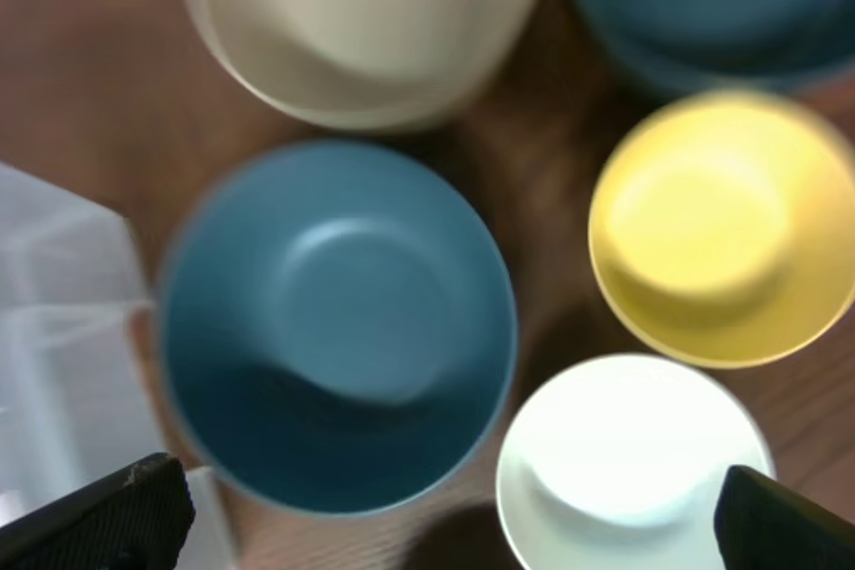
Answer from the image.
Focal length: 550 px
1. If I push the white bowl located at <629, 434> from its left side, will it move toward the centre or away from the centre of the photo?
Away from the centre.
2. Which way should a virtual pan shift the view, right or left, so that the white bowl located at <629, 434> drifts toward the edge?
Left.
3. If you swept your gaze across the photo from one side edge to the other, which edge, right or left, should you start from to reach the yellow cup as late as possible?
Left.
4. Would lifting the yellow cup straight up in the picture leave it on the right side of the image?
Yes.
